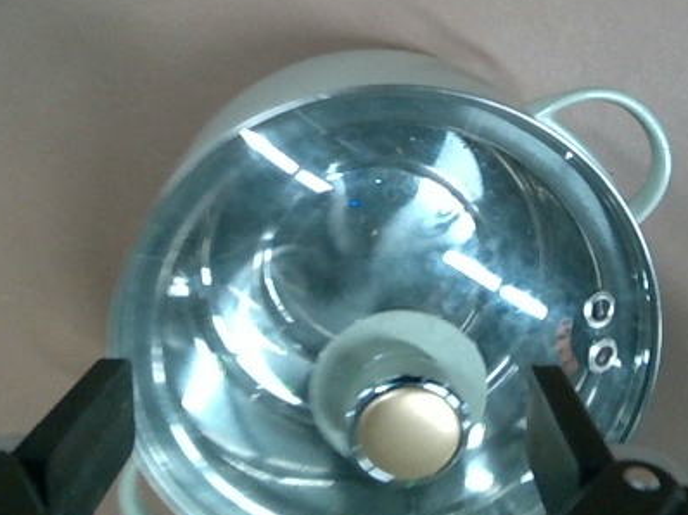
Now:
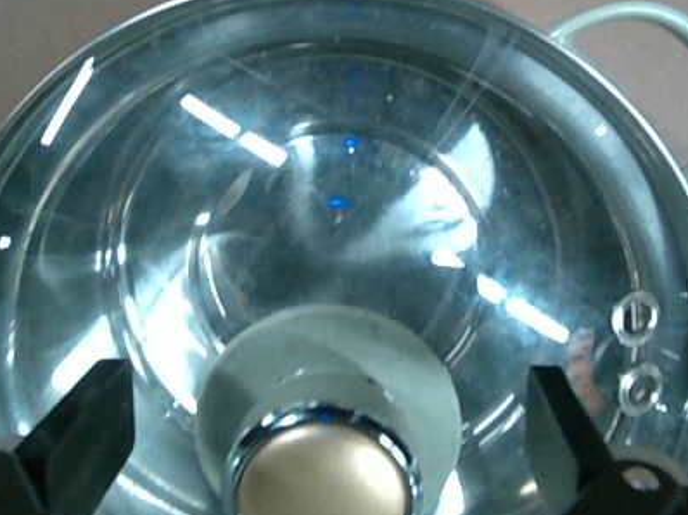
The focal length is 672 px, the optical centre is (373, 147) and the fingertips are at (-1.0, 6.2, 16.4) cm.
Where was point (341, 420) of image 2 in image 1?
[415, 384]
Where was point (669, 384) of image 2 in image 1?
[622, 348]
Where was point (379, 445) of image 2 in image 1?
[440, 398]
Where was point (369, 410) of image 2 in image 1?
[431, 376]
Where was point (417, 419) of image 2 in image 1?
[460, 380]
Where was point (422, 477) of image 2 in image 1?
[469, 416]
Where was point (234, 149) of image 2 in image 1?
[292, 184]
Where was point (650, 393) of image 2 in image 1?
[609, 357]
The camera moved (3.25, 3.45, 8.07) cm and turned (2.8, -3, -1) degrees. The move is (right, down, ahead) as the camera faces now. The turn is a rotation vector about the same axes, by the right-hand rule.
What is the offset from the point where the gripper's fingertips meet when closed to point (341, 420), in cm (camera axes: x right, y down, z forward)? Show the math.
Match in image 1: (415, 384)
Lens distortion: small
Without the rotation = (415, 384) rotated by (-2.8, 3, 1) degrees = (447, 424)
Shift in x = 447 - 341 = 106 px
Pixels from centre = 447 - 373 = 74 px
Depth = (focal length · move right - pixels from centre · move ahead) / shift = (672 · 3.25 - 74 · 8.07) / 106 = (2184 - 597.18) / 106 = 1586.82 / 106 = 15.0 cm
Right of the camera = (x - centre x) · depth / focal length = (341 - 373) · 15.0 / 672 = -0.7 cm
Down from the camera = (y - centre y) · depth / focal length = (420 - 147) · 15.0 / 672 = 6.1 cm
Offset = (right, down, depth) - fingertips = (-0.7, 6.1, 15.0) - (-1.0, 6.2, 16.4) = (0.3, -0.1, -1.4) cm
Between the fingers? yes
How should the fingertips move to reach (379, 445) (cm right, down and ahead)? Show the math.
Match in image 1: (440, 398)
Lens distortion: small
Without the rotation = (440, 398) rotated by (-2.8, 3, 1) degrees = (473, 439)
Shift in x = 473 - 379 = 94 px
Pixels from centre = 473 - 373 = 100 px
Depth = (focal length · move right - pixels from centre · move ahead) / shift = (672 · 3.25 - 100 · 8.07) / 94 = (2184 - 807) / 94 = 1377 / 94 = 14.6 cm
Right of the camera = (x - centre x) · depth / focal length = (379 - 373) · 14.6 / 672 = 0.1 cm
Down from the camera = (y - centre y) · depth / focal length = (445 - 147) · 14.6 / 672 = 6.5 cm
Offset = (right, down, depth) - fingertips = (0.1, 6.5, 14.6) - (-1.0, 6.2, 16.4) = (1.1, 0.3, -1.8) cm
Between the fingers? yes
